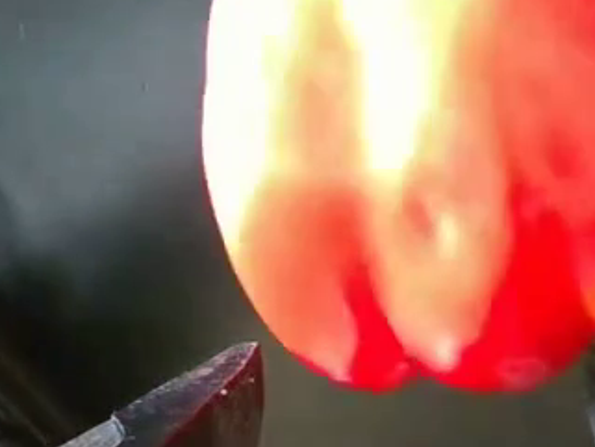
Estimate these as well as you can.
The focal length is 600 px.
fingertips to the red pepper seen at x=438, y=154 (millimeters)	44
